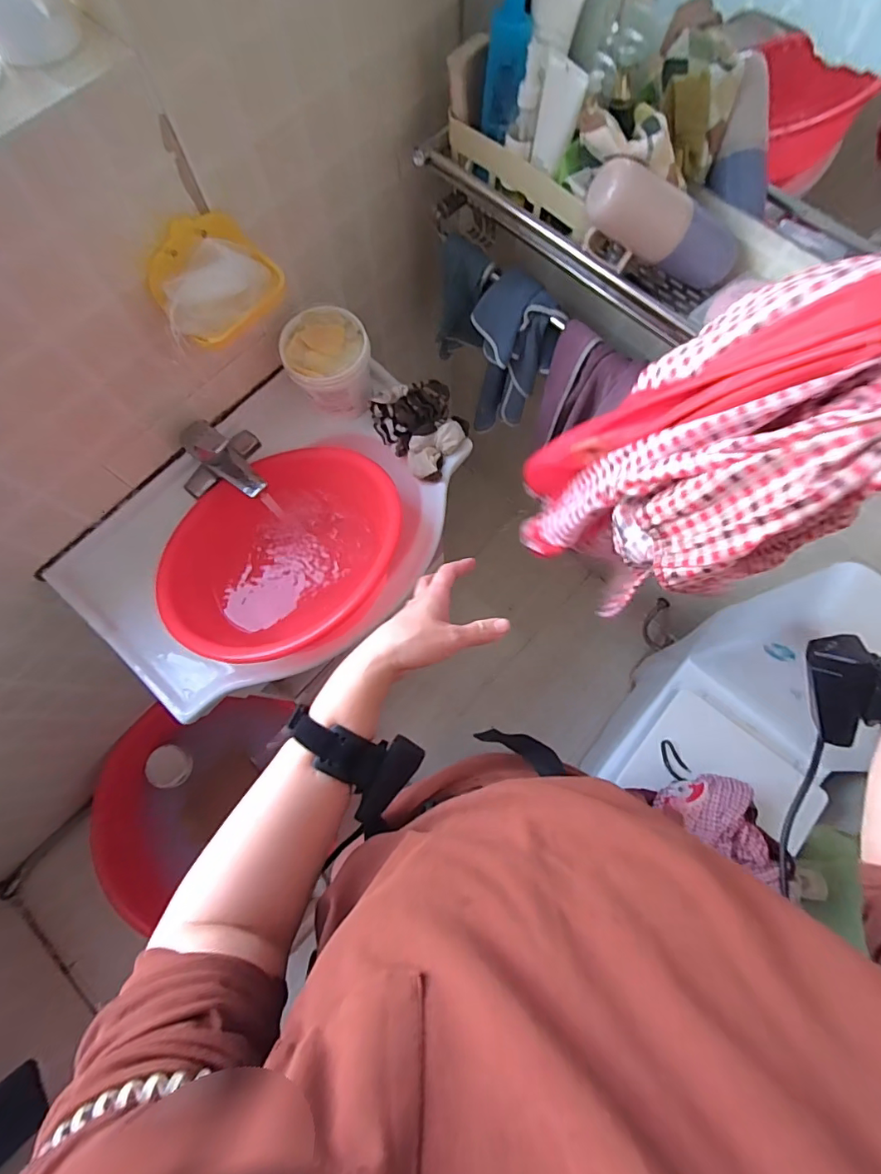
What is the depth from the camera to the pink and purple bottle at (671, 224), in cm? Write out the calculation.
Edge pixels: (592, 180), (731, 273)
True size across the line of sight: about 19.6 cm
Size in pixels = sqrt((731 - 592)^2 + (273 - 180)^2) = 167 px
Focal length: about 500 px
Depth = focal length * true size / size in pixels = 500 * 19.6 / 167 = 58.7 cm
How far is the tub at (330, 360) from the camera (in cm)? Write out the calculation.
Edge pixels: (329, 305), (329, 412)
True size across the line of sight: about 16.3 cm
Size in pixels = 412 - 305 = 107 px
Depth = focal length * true size / size in pixels = 500 * 16.3 / 107 = 76.2 cm
